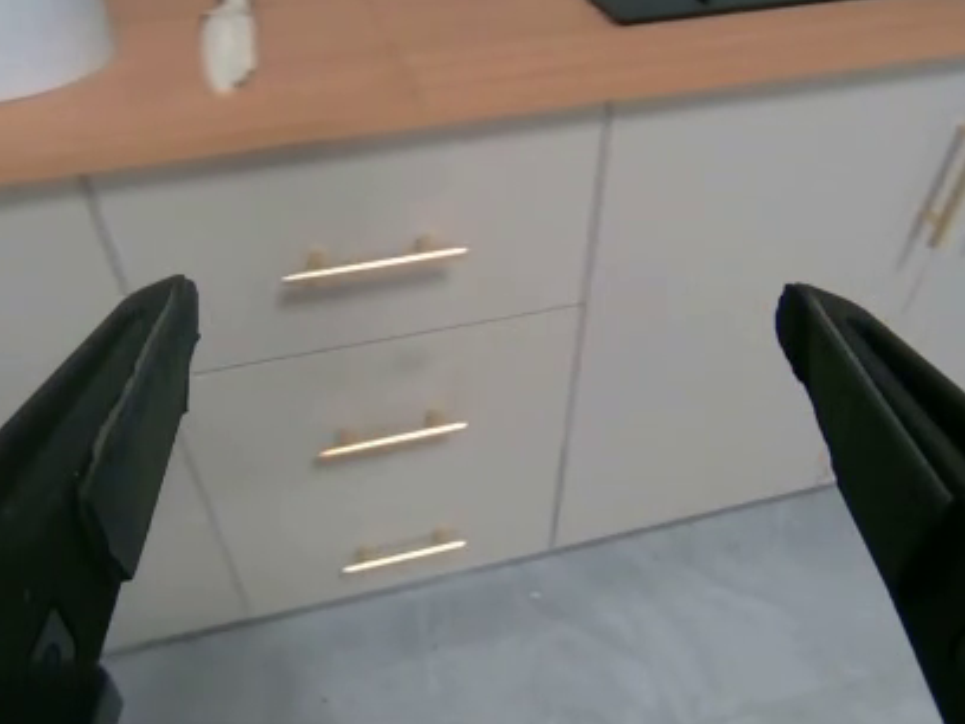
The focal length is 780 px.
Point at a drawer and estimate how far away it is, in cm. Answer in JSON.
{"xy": [306, 509], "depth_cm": 86.9}
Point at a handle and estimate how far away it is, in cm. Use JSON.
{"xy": [436, 429], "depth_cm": 80.8}
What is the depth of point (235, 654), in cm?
106.6
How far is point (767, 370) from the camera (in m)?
0.918
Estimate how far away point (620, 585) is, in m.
1.119
